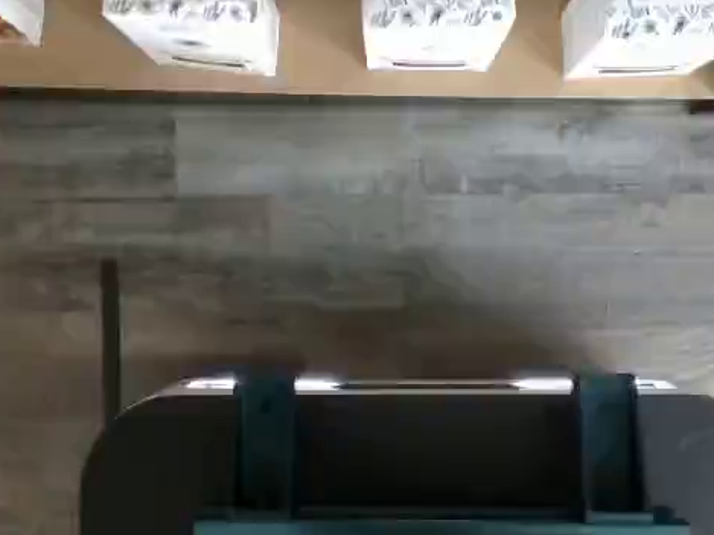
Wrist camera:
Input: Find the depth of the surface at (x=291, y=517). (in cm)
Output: 60.8 cm
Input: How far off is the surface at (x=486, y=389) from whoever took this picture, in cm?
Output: 67.4 cm
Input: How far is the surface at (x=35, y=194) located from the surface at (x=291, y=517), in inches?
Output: 21.9 in
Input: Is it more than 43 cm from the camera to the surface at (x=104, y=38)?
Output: yes
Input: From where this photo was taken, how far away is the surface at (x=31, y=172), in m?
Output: 1.003 m
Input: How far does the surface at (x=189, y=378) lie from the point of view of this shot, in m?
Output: 1.001 m
